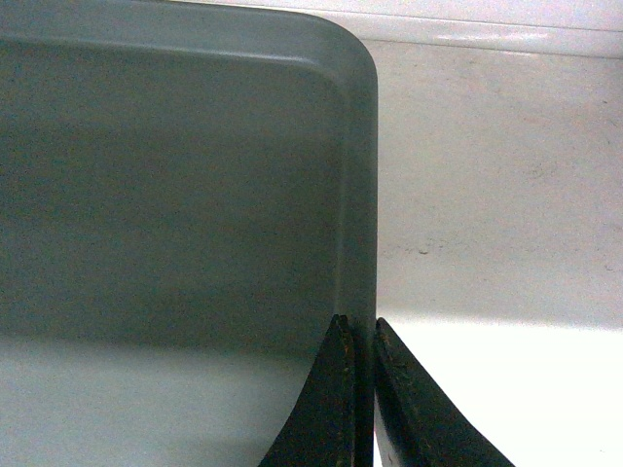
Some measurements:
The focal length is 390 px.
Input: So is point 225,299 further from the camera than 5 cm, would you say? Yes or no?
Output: yes
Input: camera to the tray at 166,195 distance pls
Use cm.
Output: 13.0 cm
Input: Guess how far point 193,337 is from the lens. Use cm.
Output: 10.6 cm
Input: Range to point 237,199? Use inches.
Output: 5.2 in
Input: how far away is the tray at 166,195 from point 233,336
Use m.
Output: 0.055 m
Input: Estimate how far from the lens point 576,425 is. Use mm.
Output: 160 mm
